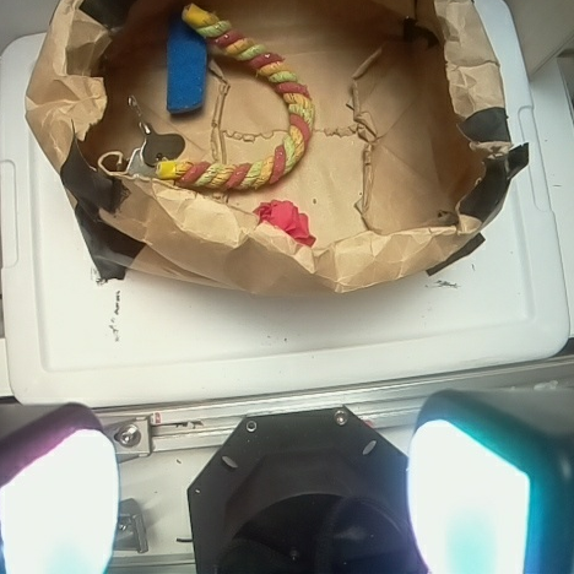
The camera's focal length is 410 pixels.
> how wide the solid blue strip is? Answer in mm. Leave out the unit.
29
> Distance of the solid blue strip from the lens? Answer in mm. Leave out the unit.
294
